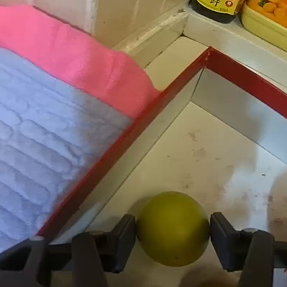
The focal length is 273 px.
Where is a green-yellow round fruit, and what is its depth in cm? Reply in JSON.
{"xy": [173, 228], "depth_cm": 13.4}
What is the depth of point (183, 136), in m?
0.237
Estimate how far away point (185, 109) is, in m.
0.251
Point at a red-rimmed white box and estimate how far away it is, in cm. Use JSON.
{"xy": [281, 96], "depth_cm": 20.2}
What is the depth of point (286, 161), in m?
0.245
